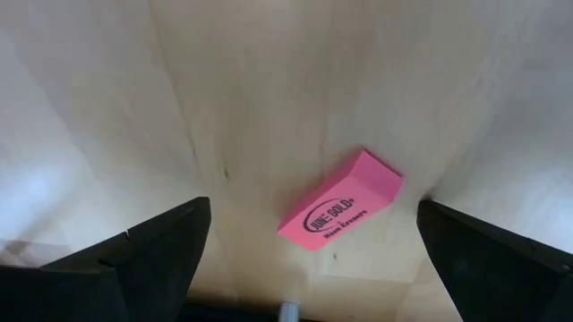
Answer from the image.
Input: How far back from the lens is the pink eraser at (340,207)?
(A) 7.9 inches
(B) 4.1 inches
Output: (B) 4.1 inches
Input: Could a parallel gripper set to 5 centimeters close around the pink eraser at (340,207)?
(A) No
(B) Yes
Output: (B) Yes
